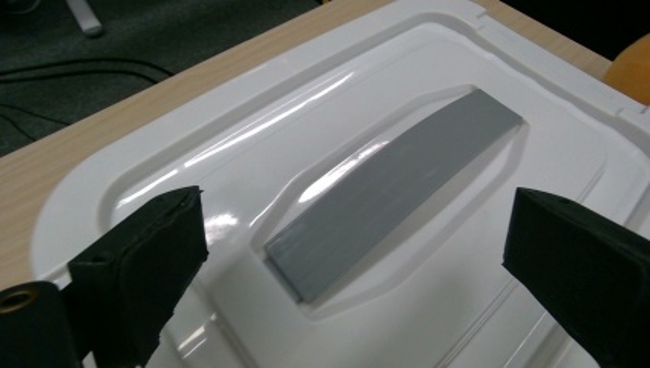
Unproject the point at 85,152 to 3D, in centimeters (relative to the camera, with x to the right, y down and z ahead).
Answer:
(-20.7, -2.7, 28.5)

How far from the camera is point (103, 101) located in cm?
114.8

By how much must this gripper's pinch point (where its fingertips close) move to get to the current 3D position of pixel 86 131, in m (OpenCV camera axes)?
(-0.224, -0.055, 0.183)

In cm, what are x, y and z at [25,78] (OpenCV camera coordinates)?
(-107.1, -37.7, 118.1)

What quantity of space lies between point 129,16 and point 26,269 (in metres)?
1.515

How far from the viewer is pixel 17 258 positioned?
0.236m

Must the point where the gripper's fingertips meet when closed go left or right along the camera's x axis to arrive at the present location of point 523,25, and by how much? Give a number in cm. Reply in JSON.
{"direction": "right", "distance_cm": 23.7}

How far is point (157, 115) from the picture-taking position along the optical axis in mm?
308

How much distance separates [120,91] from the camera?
1.176 meters

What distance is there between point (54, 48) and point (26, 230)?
141.7 centimetres

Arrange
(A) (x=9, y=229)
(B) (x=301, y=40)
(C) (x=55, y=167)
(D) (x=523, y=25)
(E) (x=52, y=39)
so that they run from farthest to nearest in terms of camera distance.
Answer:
(E) (x=52, y=39), (D) (x=523, y=25), (B) (x=301, y=40), (C) (x=55, y=167), (A) (x=9, y=229)

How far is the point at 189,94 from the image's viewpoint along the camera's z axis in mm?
323

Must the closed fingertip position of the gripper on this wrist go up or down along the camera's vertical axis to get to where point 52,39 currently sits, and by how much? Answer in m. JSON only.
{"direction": "up", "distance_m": 0.575}

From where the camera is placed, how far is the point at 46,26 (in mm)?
1321

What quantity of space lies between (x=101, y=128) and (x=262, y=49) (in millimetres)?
176

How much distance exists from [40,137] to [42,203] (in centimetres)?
107.0

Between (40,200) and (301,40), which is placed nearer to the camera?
(40,200)

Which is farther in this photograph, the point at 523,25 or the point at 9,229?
the point at 523,25

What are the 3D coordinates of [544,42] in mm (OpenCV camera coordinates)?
(263, -170, 395)

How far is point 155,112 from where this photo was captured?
1.015 ft

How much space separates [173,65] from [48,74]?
43.9 cm

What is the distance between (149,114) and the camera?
30.9cm

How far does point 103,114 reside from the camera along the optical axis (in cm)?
30.7

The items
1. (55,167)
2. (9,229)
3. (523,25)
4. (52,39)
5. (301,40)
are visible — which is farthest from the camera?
(52,39)

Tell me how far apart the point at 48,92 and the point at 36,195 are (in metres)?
1.204

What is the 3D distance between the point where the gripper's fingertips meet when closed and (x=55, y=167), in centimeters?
28.6
